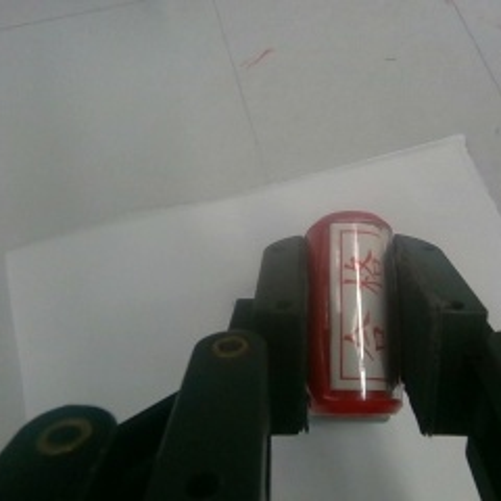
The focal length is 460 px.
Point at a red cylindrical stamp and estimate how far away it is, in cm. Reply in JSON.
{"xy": [353, 376], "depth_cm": 8.2}
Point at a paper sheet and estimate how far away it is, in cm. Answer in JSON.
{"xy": [126, 287], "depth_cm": 13.8}
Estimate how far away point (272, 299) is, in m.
0.078
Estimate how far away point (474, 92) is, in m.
0.166
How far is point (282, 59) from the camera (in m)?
0.170
